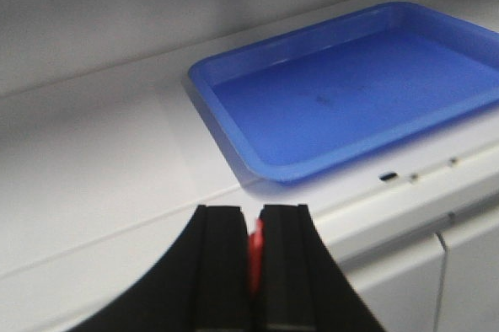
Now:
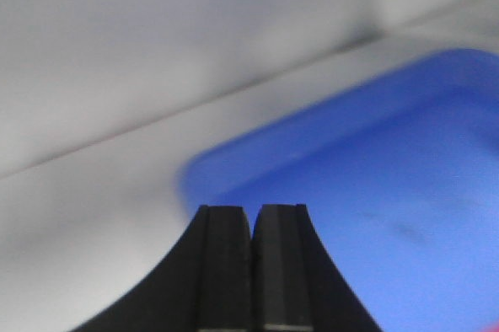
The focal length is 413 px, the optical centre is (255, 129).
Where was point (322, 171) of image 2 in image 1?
[285, 74]
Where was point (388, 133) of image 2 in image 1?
[334, 54]
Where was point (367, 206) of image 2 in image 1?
[307, 90]
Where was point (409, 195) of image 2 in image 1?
[334, 84]
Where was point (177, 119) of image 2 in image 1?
[195, 47]
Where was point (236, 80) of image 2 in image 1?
[240, 23]
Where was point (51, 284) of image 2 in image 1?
[114, 125]
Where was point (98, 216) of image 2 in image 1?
[141, 96]
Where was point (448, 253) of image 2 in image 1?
[345, 109]
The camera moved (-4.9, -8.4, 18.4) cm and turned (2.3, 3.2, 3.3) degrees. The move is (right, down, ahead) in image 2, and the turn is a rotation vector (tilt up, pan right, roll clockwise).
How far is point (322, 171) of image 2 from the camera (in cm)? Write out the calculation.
Same point in image 1: (285, 74)
Lens distortion: small
Without the rotation = (285, 74) rotated by (-2.3, -3.2, -3.3) degrees = (259, 90)
Disparity in y = 90 - 171 = -81 px
Pixels from centre = 90 - 129 = -39 px
Depth = (focal length * move down - pixels from centre * move ahead) / disparity = (413 * (-8.4) - (-39) * 18.4) / (-81) = (-3469.2 - (-717.6)) / (-81) = -2751.6 / (-81) = 34.0 cm
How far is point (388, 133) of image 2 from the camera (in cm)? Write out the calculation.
Same point in image 1: (334, 54)
Lens distortion: small
Without the rotation = (334, 54) rotated by (-2.3, -3.2, -3.3) degrees = (306, 68)
Disparity in x = 306 - 388 = -82 px
Pixels from centre = 306 - 255 = 51 px
Depth = (focal length * move right - pixels from centre * move ahead) / disparity = (413 * (-4.9) - 51 * 18.4) / (-82) = (-2023.7 - 938.4) / (-82) = -2962.1 / (-82) = 36.1 cm
